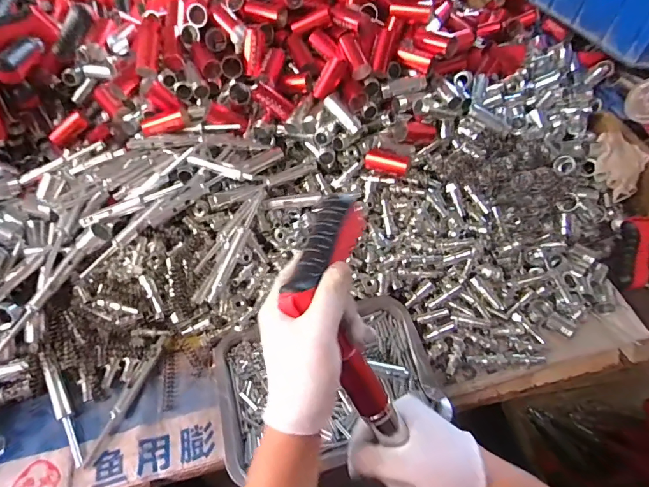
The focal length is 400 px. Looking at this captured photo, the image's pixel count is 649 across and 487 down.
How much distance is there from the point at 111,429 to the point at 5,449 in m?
0.108

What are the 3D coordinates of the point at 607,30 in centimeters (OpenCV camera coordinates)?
(50.9, -38.4, 72.1)

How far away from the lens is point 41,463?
43.7 cm

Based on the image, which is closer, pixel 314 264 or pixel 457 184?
pixel 314 264

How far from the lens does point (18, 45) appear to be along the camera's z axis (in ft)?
2.114

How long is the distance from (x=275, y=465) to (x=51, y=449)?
30.9 centimetres

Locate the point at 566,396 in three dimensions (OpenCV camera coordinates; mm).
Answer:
(582, 367, 965)

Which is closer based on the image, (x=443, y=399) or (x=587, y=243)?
(x=443, y=399)

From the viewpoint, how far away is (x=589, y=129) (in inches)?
27.24

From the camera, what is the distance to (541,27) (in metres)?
0.854

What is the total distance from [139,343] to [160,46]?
17.20 inches

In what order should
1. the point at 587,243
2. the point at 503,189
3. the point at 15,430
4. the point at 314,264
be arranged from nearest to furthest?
1. the point at 314,264
2. the point at 15,430
3. the point at 503,189
4. the point at 587,243

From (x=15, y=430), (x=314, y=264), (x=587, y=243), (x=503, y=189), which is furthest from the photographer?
(x=587, y=243)

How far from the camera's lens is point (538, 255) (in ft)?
1.949

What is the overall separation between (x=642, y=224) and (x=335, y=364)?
1.973ft

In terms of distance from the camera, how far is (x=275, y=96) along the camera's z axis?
581mm

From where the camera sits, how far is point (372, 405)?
338mm

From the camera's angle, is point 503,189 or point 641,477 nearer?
point 503,189

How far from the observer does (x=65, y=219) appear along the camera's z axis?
0.521 m

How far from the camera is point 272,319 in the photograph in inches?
12.07

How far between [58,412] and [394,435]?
38.3 cm

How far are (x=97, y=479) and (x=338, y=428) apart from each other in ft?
0.866

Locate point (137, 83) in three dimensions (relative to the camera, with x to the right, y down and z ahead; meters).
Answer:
(-0.282, -0.242, 0.605)
